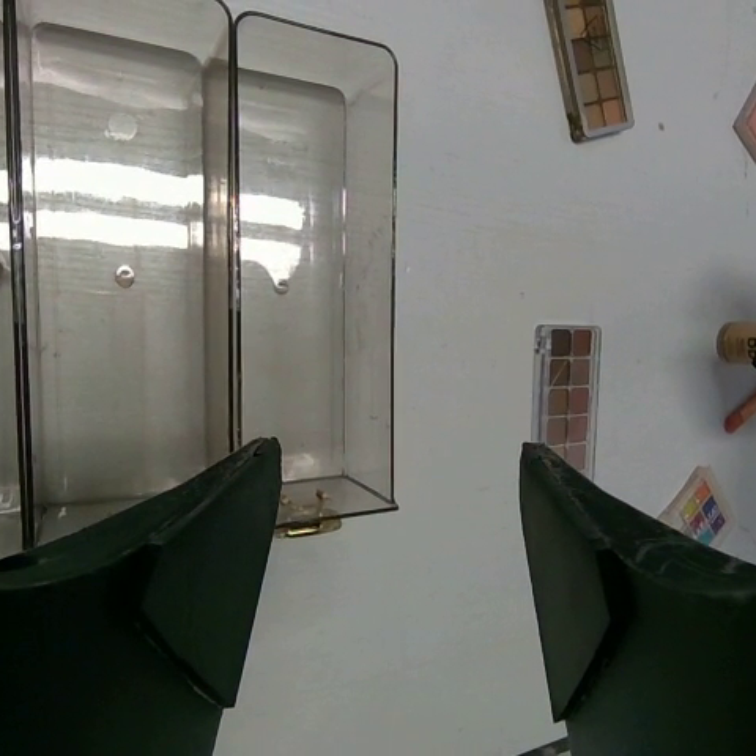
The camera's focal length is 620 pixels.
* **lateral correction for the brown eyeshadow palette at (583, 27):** right
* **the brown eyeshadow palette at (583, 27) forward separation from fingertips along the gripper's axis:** 14.6 in
